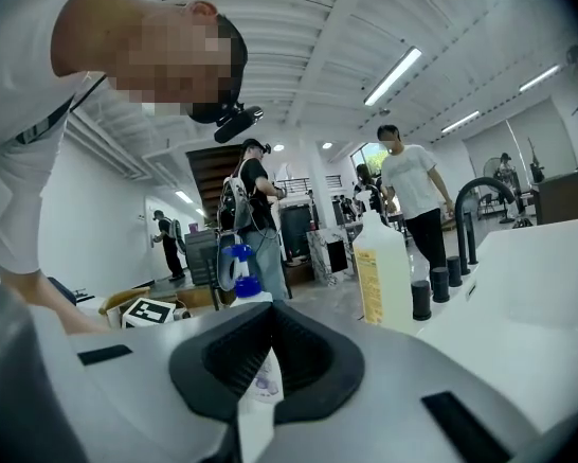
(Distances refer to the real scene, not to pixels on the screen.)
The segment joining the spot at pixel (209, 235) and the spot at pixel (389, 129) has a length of two hundred seventy centimetres.
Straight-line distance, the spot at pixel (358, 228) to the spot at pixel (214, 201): three hundred thirty-three centimetres.
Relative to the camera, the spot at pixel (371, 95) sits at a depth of one hundred eighty-four centimetres.
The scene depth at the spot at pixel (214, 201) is three hundred seventy centimetres.
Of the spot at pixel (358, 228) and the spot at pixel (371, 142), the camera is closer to the spot at pixel (358, 228).
